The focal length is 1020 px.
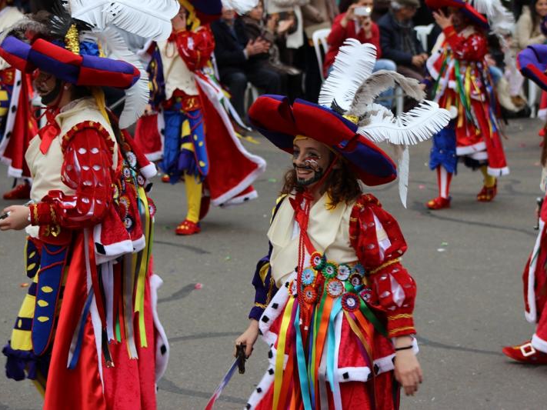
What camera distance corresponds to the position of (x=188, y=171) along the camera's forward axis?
7.68m

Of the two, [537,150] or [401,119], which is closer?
[401,119]

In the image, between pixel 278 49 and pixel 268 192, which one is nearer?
pixel 268 192

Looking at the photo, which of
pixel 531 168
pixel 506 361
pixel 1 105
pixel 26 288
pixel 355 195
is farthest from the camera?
pixel 531 168

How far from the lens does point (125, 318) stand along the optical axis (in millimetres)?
3973

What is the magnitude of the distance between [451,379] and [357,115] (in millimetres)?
2057

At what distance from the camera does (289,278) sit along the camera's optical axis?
351cm

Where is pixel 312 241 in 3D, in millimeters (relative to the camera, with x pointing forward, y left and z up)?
(3458, -133, -125)

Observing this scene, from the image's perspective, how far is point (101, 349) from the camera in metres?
3.85

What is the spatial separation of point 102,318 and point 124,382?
25 cm

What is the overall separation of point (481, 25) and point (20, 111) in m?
3.89

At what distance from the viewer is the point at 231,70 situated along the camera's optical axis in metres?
12.3

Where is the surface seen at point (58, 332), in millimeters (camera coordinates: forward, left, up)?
(3760, 794, -470)

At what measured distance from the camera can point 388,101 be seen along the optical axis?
1237cm

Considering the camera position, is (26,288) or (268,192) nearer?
(26,288)

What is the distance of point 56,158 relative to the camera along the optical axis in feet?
12.6

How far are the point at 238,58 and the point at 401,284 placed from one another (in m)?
8.88

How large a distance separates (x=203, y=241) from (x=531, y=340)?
305cm

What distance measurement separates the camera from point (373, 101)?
11.7 ft

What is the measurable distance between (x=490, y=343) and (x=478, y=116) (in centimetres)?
367

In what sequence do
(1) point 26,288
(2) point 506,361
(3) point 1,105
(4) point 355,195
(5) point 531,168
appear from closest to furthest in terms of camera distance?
1. (4) point 355,195
2. (2) point 506,361
3. (1) point 26,288
4. (3) point 1,105
5. (5) point 531,168

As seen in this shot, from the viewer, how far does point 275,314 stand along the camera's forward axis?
3.53m

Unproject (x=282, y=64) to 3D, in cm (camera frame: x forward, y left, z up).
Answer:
(1307, -12, 181)
